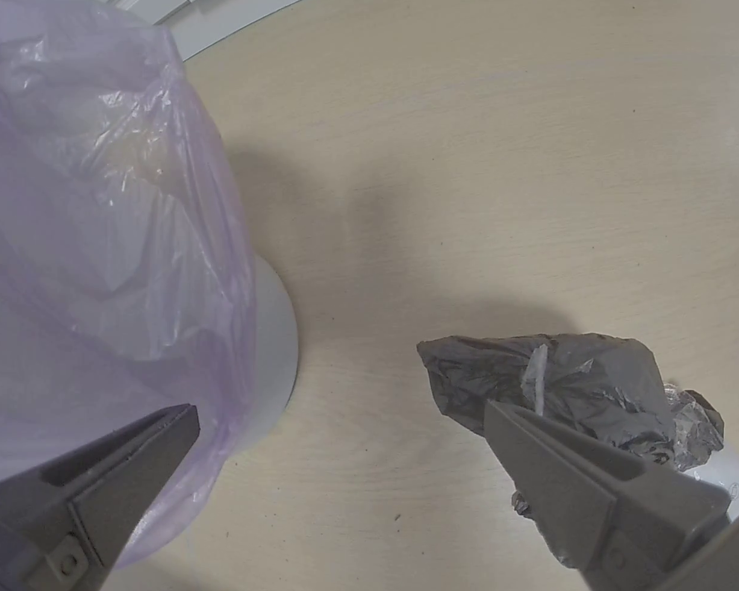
Which one's nearer, the surface at (573, 308) or the surface at (383, 238)? -> The surface at (573, 308), by the look of it.
Please verify whether the lens is less than 5 inches from the surface at (271, 365). (Y/N) -> N.
how far away is the surface at (498, 405) from the camera in this shot -> Somewhere near 3.9 inches.
I want to know how far the surface at (532, 26) is from the camera. -> Somewhere near 8.5 inches.
How far off is the surface at (362, 334) from whoever took this picture? -> 8.6 inches from the camera.
Depth estimate for the surface at (536, 260), please. -> Depth: 7.6 inches.
How far is it from the surface at (532, 26) over to the surface at (498, 405)? -> Roughly 13.0 inches in a straight line.
